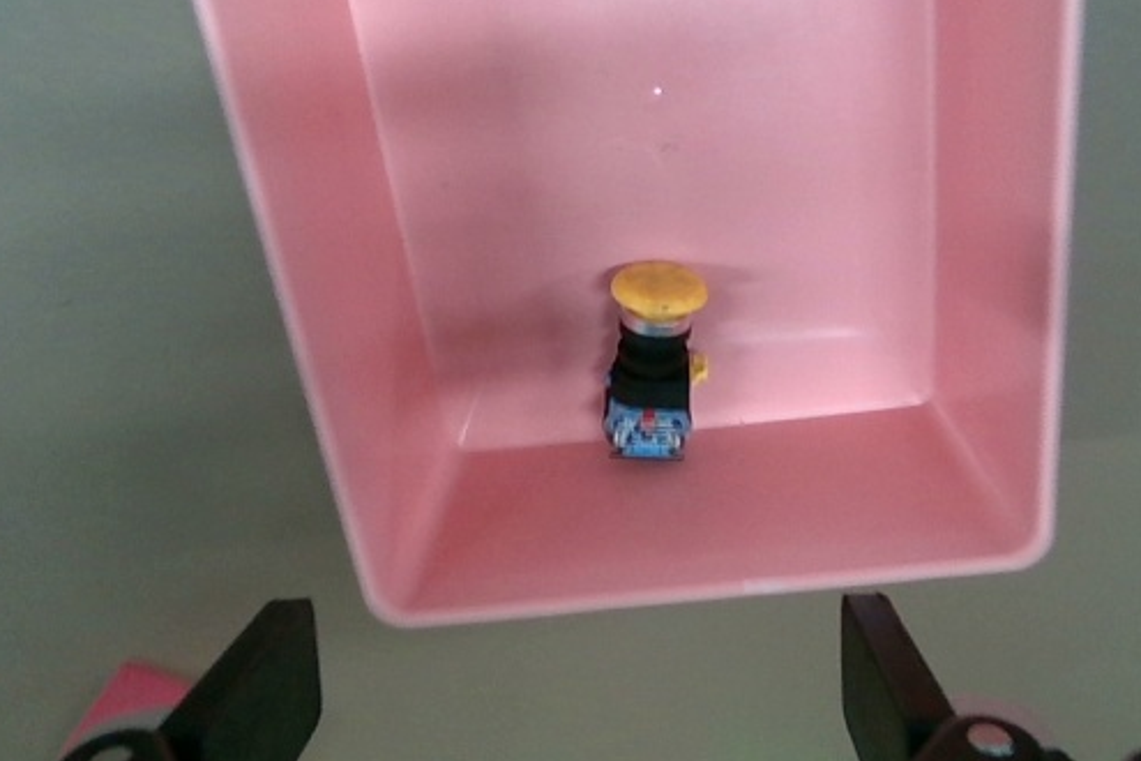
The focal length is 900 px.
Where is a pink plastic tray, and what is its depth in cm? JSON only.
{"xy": [565, 5], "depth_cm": 33.3}
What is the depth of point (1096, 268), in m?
0.373
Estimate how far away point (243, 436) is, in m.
0.408
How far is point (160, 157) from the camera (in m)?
0.358
